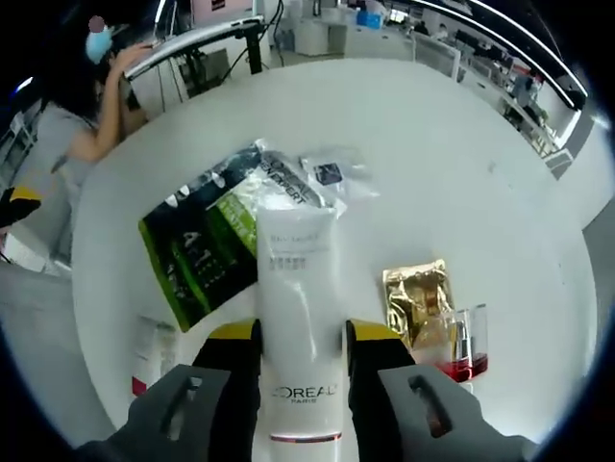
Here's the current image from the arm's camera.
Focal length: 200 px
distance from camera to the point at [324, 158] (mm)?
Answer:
190 millimeters.
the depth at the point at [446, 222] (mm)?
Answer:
159 millimeters.
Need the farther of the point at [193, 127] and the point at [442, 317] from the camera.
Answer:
The point at [193, 127].
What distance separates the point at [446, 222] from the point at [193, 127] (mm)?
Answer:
330 millimeters.
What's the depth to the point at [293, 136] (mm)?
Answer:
209 millimeters.
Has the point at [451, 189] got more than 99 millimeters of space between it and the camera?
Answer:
Yes.
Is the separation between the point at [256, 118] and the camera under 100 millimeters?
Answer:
No.
